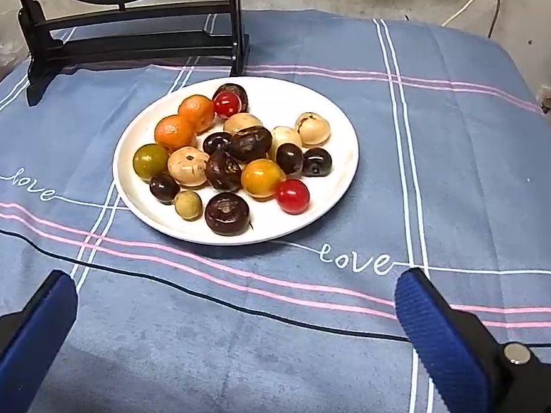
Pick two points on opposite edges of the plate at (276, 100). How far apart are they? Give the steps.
True span ~ 25.4 cm
Opposite edges: (113, 161), (357, 161)
Span in the image = 357 - 113 = 244 px
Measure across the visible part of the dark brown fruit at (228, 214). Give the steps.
True span ~ 4.0 cm
Opposite edges: (204, 214), (249, 214)
Span in the image = 249 - 204 = 45 px
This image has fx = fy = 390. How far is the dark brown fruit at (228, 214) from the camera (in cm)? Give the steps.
Depth = focal length * true span / span in the image = 390 * 4.0 / 45 = 34.7 cm
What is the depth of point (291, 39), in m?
0.606
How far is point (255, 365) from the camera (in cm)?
26.4
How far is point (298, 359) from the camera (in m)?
0.264
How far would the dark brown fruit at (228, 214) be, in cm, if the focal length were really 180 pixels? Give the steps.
Depth = focal length * true span / span in the image = 180 * 4.0 / 45 = 16.0 cm
